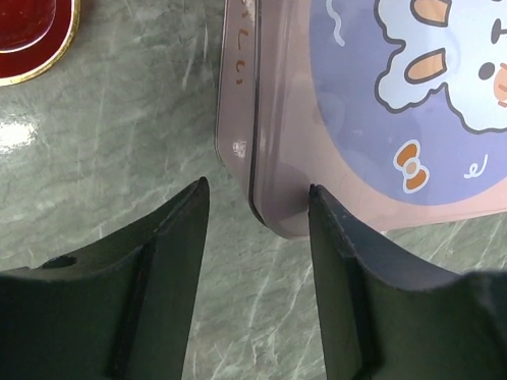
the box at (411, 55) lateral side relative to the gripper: right
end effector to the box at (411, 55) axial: 4 cm
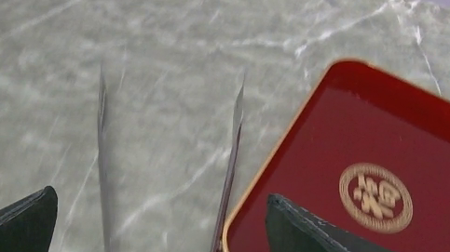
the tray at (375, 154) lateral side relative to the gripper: right
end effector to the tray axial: 11 cm
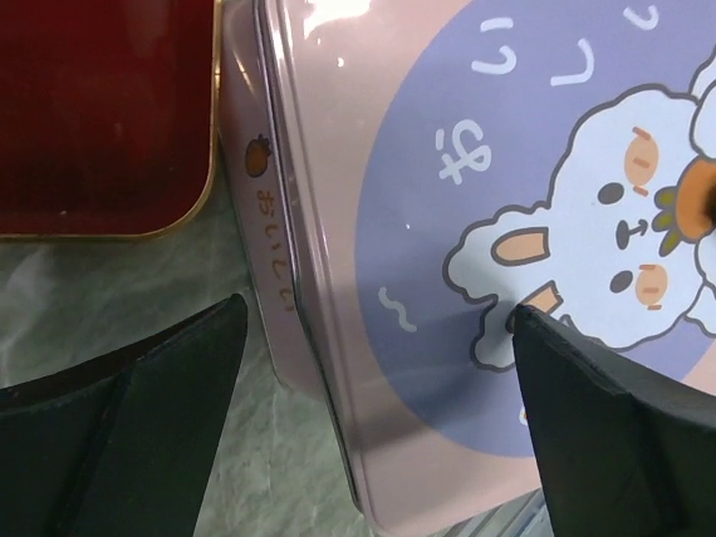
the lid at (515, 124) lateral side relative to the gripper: right
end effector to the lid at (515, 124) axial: 3 cm
